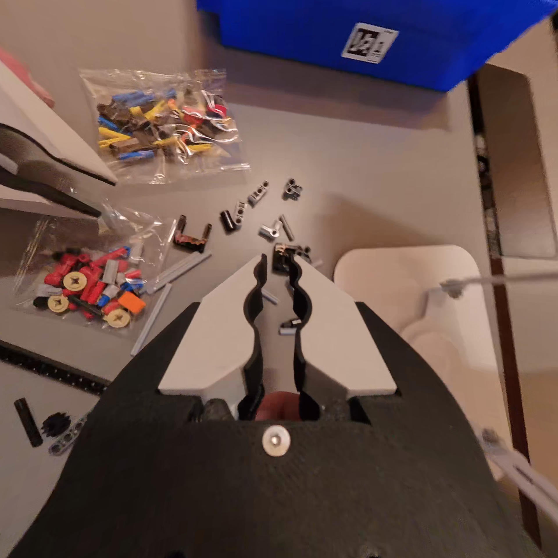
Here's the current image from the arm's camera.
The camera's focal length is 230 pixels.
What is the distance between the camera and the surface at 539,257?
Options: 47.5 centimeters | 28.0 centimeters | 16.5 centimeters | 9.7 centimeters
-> 28.0 centimeters
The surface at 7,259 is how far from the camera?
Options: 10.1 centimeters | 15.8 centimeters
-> 15.8 centimeters
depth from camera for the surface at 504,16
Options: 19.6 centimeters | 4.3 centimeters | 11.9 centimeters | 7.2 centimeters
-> 19.6 centimeters
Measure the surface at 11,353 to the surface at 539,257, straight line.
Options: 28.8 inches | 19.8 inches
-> 19.8 inches
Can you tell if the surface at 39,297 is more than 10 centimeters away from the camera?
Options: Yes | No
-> Yes
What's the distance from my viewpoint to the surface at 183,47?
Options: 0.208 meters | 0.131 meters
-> 0.208 meters
